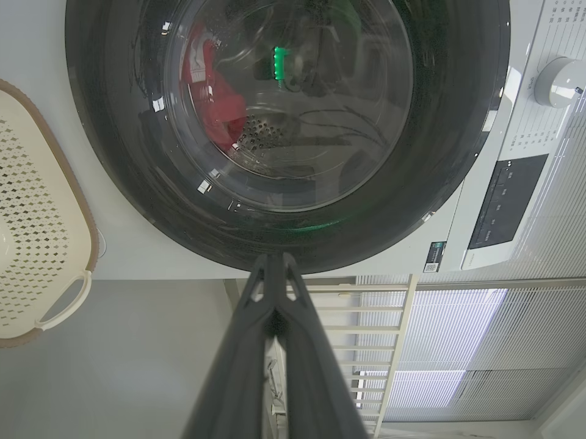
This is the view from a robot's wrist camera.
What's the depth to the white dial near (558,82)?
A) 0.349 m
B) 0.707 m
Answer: A)
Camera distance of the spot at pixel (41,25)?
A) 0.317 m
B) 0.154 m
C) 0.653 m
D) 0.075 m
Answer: A)
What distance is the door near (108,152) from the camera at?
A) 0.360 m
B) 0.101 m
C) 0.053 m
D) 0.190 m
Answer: A)
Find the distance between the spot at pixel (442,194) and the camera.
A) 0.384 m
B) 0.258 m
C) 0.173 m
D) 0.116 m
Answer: A)
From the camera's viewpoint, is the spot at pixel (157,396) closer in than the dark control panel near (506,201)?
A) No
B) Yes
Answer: A)
